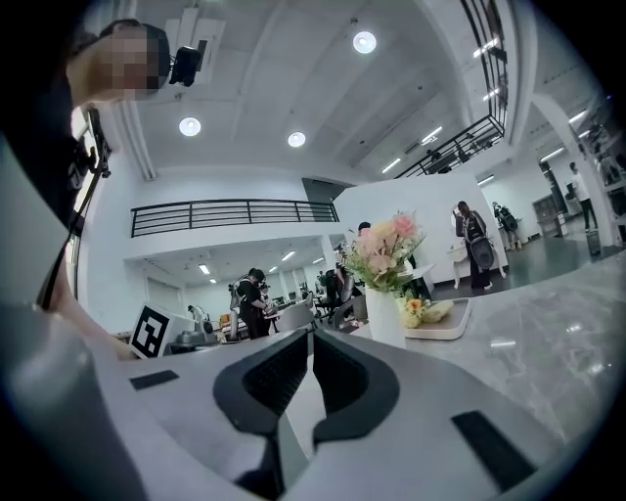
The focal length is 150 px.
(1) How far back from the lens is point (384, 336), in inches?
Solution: about 10.1 in
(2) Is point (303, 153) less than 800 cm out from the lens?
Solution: yes
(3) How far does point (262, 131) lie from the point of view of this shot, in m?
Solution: about 3.528 m
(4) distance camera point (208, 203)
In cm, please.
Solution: about 302.5 cm
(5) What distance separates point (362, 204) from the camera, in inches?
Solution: about 153.2 in
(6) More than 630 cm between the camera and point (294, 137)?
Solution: no
